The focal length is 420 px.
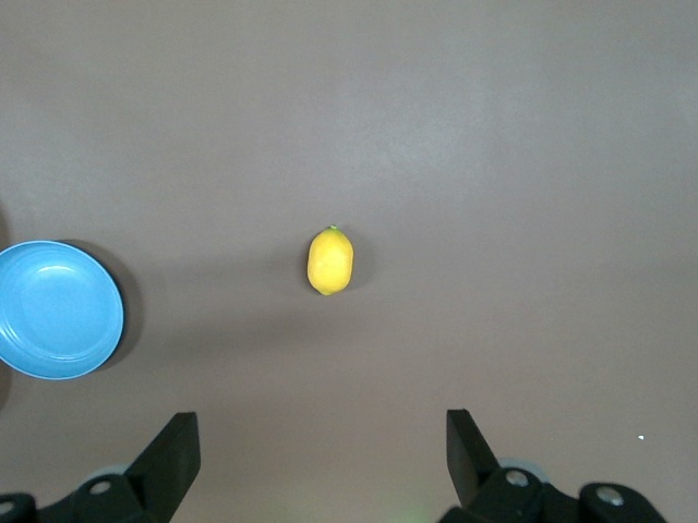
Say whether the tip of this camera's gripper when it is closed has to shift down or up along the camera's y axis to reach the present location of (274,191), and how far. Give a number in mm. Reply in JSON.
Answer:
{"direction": "up", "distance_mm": 161}

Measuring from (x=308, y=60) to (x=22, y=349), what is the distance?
0.576m

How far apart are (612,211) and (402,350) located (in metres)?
0.366

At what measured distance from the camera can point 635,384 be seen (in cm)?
65.3

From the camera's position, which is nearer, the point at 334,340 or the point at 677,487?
the point at 334,340

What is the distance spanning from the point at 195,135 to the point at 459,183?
1.226 feet

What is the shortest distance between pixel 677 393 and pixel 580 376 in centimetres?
16.1

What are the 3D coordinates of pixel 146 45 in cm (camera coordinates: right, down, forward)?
(-27.4, -29.2, 55.9)

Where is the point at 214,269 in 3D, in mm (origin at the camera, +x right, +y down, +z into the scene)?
(-199, 9, 611)

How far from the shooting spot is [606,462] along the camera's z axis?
67.5 cm

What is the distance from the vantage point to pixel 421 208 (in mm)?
602

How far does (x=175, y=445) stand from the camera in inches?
5.06

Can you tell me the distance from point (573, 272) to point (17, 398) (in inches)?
33.71

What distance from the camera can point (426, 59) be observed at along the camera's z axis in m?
0.569

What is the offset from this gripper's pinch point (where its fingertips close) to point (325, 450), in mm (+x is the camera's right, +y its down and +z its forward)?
(-30, 235, 497)

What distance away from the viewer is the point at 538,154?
1.945ft

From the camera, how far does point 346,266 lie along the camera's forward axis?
1.825 feet

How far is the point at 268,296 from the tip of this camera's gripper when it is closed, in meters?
0.468

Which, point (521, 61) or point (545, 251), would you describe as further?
point (545, 251)

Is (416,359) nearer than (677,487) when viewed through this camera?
Yes

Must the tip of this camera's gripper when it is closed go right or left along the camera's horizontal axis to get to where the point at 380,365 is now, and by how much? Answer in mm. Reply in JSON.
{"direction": "right", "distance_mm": 54}

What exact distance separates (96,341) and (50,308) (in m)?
0.079

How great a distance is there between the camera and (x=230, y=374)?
63.7 cm

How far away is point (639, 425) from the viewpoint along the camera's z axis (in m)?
0.665

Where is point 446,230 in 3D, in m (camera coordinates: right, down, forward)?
(0.136, -0.047, 0.608)
